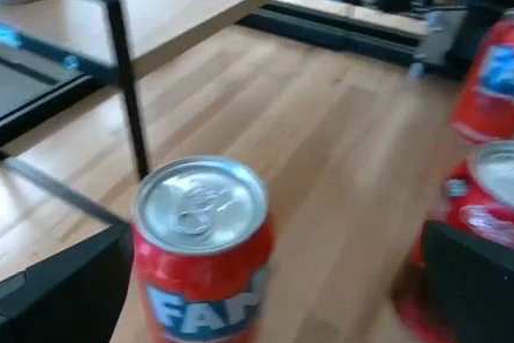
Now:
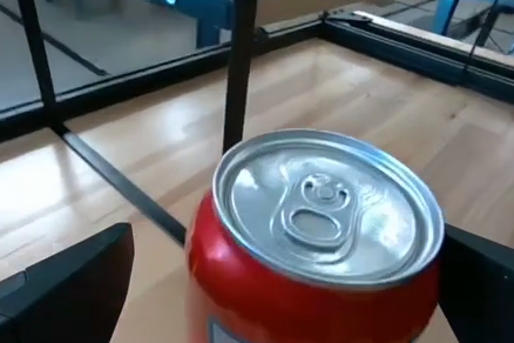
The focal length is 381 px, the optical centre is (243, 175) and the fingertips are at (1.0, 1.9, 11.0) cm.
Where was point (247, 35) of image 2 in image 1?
[133, 90]
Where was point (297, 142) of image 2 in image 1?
[184, 166]
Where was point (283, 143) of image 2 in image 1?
[175, 169]
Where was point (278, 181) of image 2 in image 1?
[173, 197]
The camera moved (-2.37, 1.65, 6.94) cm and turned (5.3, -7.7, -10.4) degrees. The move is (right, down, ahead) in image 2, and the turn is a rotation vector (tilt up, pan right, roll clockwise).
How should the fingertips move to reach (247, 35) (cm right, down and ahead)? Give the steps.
Same point in image 1: (133, 90)
Lens distortion: small
Corrected for the turn = (133, 90) rotated by (-5.3, 7.7, 10.4) degrees = (201, 115)
Shift in y = 115 - 35 = 80 px
Pixels from centre = 115 - 175 = -60 px
Depth = (focal length * move down - pixels from centre * move ahead) / shift = (381 * 1.65 - (-60) * 6.94) / 80 = (628.65 - (-416.4)) / 80 = 1045.05 / 80 = 13.1 cm
Right of the camera = (x - centre x) * depth / focal length = (247 - 243) * 13.1 / 381 = 0.1 cm
Down from the camera = (y - centre y) * depth / focal length = (35 - 175) * 13.1 / 381 = -4.8 cm
From the fingertips = (right, down, depth) - fingertips = (0.1, -4.8, 13.1) - (1.0, 1.9, 11.0) = (-0.9, -6.7, 2.1) cm
Between the fingers? no
